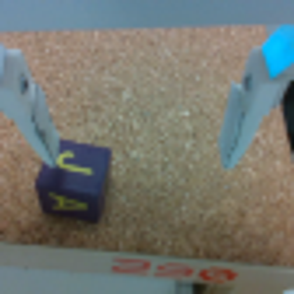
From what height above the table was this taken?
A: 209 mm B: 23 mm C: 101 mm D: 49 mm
A: 209 mm
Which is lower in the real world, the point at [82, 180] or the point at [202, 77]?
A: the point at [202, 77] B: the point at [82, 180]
A: the point at [202, 77]
